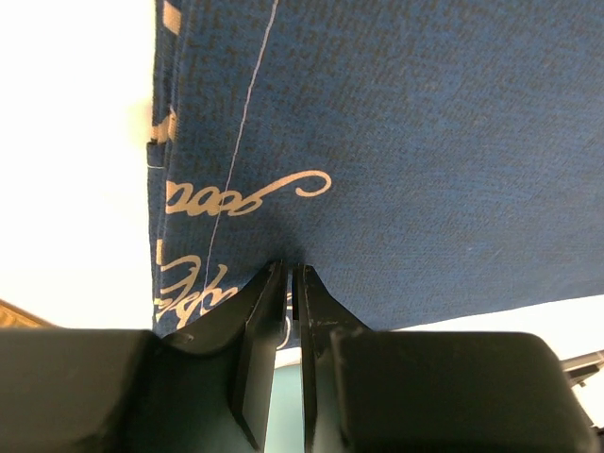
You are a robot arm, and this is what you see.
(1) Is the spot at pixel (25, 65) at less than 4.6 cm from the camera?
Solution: no
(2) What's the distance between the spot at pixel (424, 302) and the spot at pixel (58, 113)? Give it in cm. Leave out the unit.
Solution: 18.7
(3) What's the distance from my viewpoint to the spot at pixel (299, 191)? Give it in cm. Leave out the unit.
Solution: 11.5
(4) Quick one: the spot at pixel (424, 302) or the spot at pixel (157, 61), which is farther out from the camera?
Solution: spot at pixel (424, 302)
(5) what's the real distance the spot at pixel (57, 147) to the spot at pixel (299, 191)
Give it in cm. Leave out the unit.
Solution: 6.5
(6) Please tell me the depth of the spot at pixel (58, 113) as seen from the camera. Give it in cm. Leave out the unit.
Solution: 8.4
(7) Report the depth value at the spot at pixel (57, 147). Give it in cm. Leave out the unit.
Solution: 8.9
